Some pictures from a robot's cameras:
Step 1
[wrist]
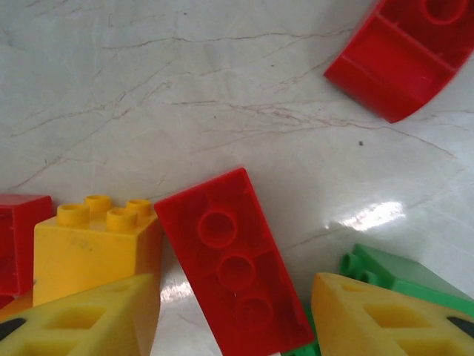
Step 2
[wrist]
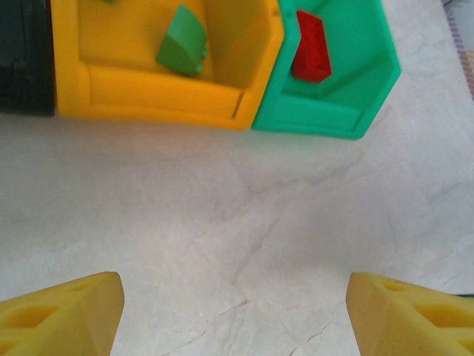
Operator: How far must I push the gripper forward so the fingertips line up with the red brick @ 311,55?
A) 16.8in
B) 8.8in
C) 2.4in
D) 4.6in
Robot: B
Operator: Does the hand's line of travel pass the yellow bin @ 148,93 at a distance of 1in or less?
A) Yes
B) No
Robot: B
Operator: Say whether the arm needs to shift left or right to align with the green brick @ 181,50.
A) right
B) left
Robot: B
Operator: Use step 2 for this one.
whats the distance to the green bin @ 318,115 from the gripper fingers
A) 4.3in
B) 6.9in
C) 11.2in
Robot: B
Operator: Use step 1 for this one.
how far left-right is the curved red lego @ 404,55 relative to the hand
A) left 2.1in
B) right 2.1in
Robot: B
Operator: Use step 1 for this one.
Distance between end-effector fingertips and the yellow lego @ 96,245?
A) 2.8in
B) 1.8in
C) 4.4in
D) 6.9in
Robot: B
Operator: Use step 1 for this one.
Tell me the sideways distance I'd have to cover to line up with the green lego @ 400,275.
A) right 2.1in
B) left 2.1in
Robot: A
